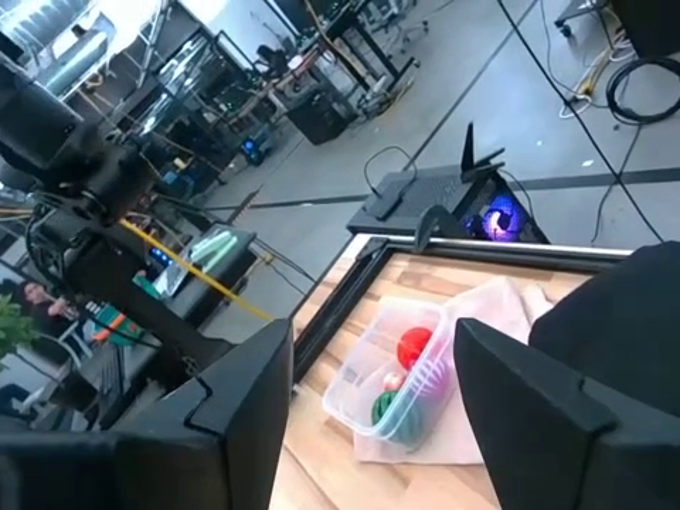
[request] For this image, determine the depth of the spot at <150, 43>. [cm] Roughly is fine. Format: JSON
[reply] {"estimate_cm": 456}
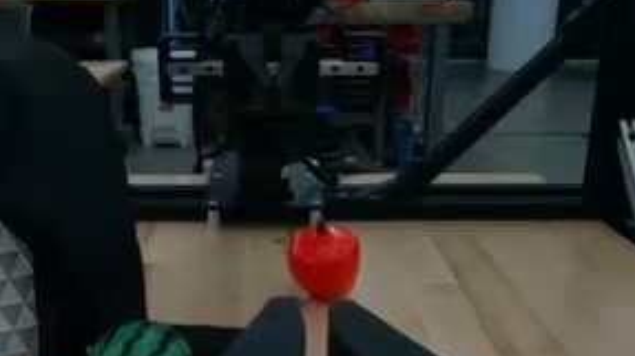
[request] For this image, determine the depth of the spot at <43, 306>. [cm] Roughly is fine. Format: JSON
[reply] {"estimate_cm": 43}
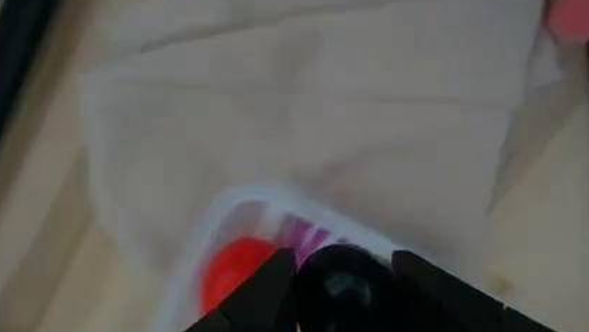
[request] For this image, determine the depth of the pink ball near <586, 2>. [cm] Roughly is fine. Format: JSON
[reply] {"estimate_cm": 22}
